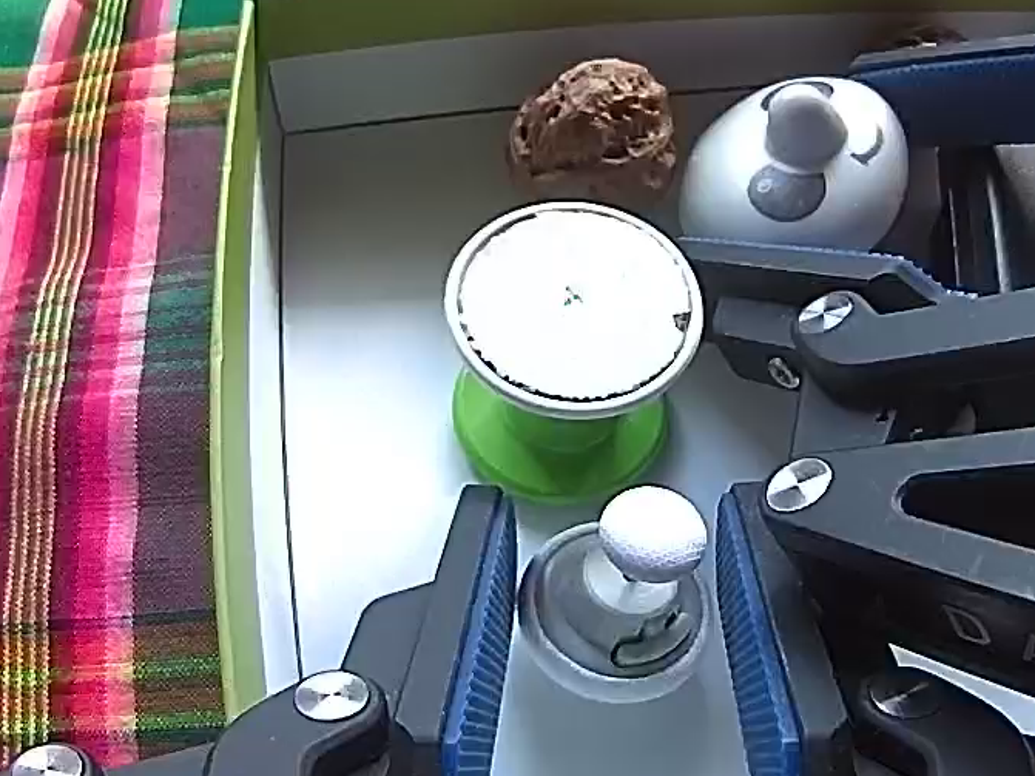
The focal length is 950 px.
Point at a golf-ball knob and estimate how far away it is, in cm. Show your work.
Position in the image: (650, 536)
Edge pixels: (615, 496), (691, 573)
Apparent size = √((691 - 615)² + (573 - 496)²) = 108 px
Real size ≈ 1.3 cm
Distance from the camera = focal length × real size / apparent size = 950 × 1.3 / 108 = 11.4 cm
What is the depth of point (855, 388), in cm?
10.3
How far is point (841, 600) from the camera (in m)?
0.088
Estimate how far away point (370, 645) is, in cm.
8.8
